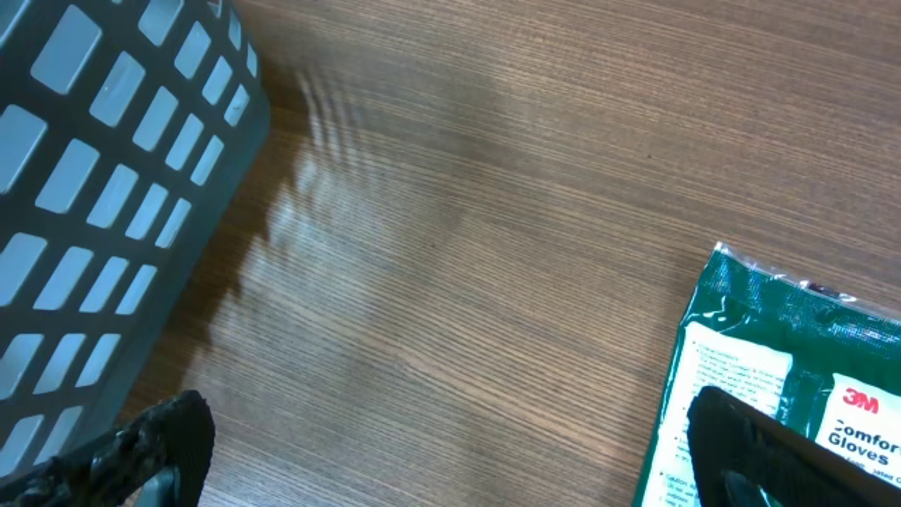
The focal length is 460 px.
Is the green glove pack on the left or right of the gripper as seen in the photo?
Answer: right
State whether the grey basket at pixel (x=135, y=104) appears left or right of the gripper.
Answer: left
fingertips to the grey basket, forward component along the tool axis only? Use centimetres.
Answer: 11.8
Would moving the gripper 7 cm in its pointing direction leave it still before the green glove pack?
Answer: Yes.
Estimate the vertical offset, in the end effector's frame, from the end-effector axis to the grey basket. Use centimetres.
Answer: up: 4.6
